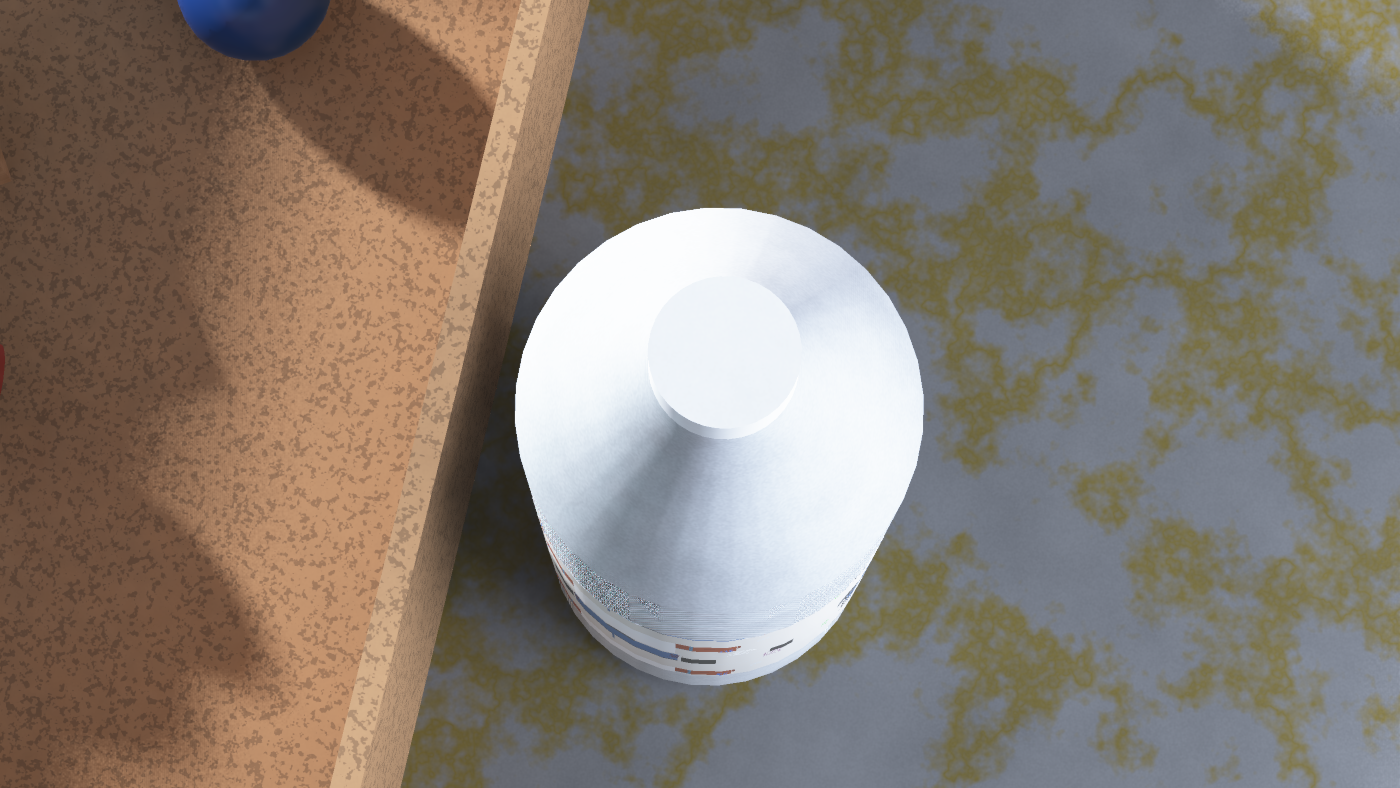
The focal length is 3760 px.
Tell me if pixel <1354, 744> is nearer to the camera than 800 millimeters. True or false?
False.

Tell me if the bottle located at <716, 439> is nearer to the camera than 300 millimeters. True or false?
False.

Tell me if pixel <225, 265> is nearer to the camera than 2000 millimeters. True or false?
True.

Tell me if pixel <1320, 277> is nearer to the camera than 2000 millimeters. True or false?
True.

